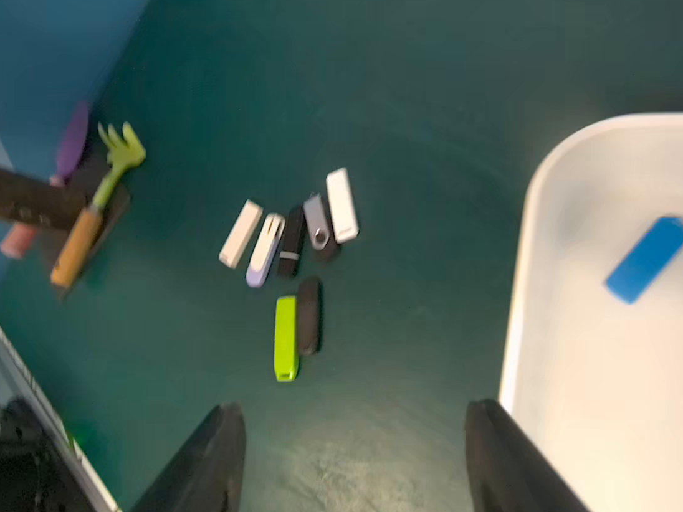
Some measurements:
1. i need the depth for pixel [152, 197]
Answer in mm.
485 mm.
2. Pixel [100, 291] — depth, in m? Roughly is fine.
0.48 m.
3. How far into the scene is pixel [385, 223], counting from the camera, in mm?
340 mm.
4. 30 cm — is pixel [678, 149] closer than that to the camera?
Yes.
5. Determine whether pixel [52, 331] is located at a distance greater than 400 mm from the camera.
Yes.
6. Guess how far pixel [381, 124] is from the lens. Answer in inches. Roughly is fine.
14 in.
